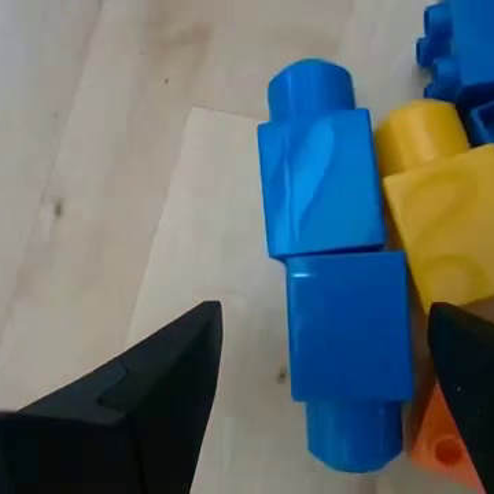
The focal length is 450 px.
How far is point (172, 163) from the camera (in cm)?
15.6
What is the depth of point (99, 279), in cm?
15.4
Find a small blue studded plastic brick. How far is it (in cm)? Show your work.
Position in the image: (321, 185)
Edge pixels: (262, 163), (374, 151)
Apparent span = sqrt((374 - 262)^2 + (163 - 151)^2) = 113 px
Physical span ≈ 3.1 cm
Depth = focal length * physical span / apparent span = 450 * 3.1 / 113 = 12.3 cm
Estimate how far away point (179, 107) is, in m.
0.159
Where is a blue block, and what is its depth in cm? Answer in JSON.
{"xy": [474, 47], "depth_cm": 11.9}
